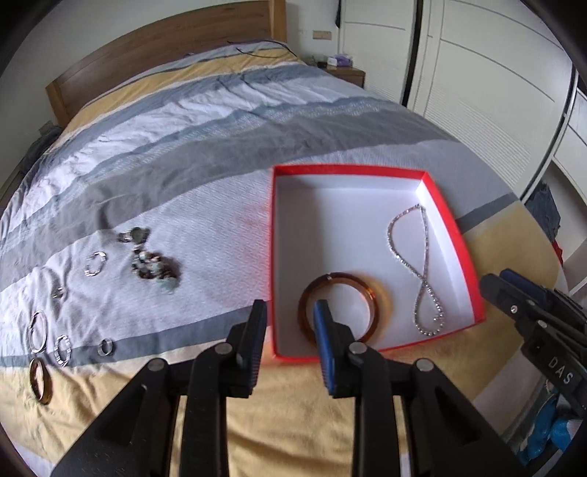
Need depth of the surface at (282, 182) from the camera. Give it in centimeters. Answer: 26.4 centimeters
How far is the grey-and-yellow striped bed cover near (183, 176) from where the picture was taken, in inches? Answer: 12.3 inches
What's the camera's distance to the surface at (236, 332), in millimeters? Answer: 87 millimeters
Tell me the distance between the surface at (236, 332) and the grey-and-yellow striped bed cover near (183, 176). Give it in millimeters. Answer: 304 millimeters
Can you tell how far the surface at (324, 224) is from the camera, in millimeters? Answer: 252 millimeters
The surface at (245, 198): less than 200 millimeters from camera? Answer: No
